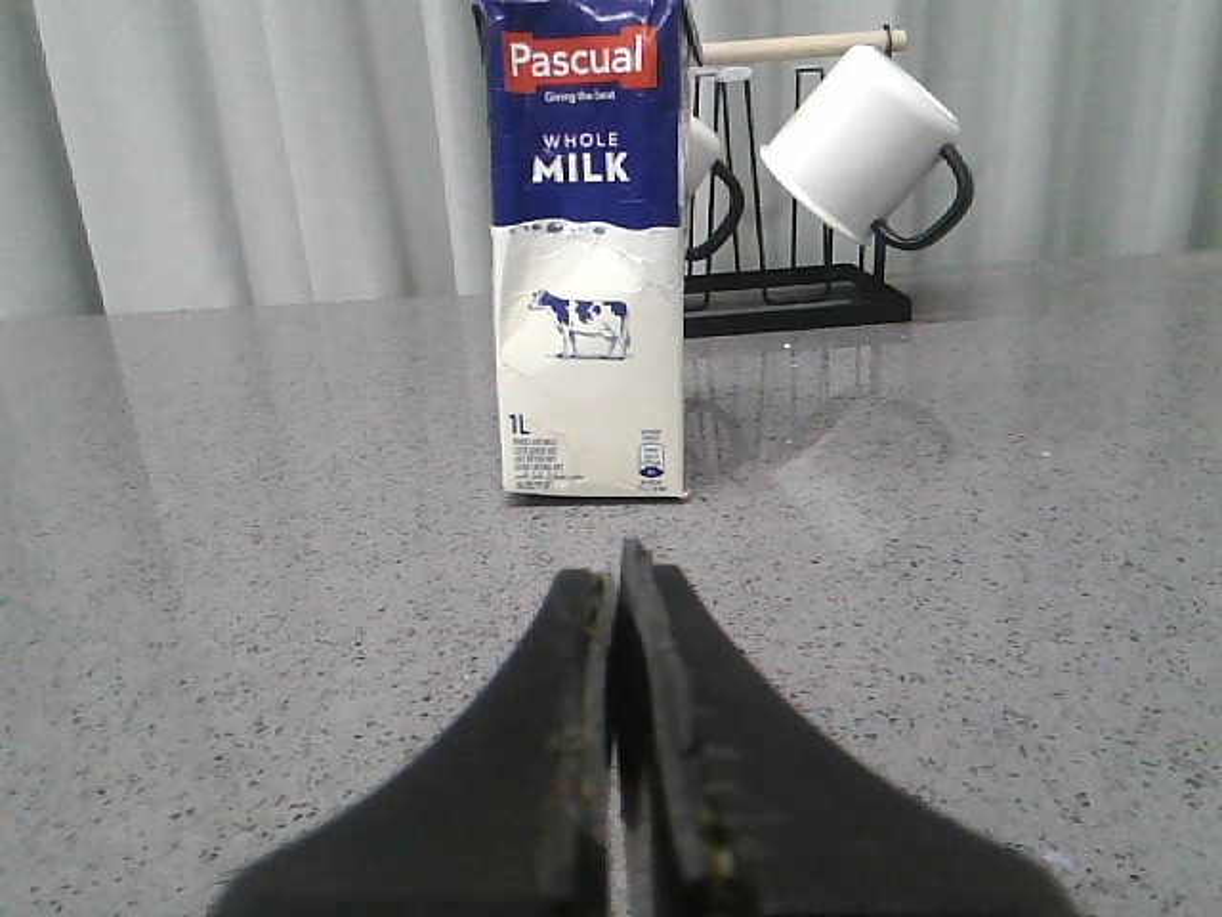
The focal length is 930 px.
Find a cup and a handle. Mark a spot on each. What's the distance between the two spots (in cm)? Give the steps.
Cup: pixel (867, 134), depth ≈ 54.8 cm
Handle: pixel (965, 190), depth ≈ 56.0 cm
Gap across the image ≈ 6.8 cm
Depth gap = 56.0 - 54.8 = 1.2 cm
Total distance = √(gap across the image² + depth gap²) = √(6.8² + 1.2²) = 6.9 cm
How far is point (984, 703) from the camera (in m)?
0.253
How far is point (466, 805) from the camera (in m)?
0.067
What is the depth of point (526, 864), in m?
0.060
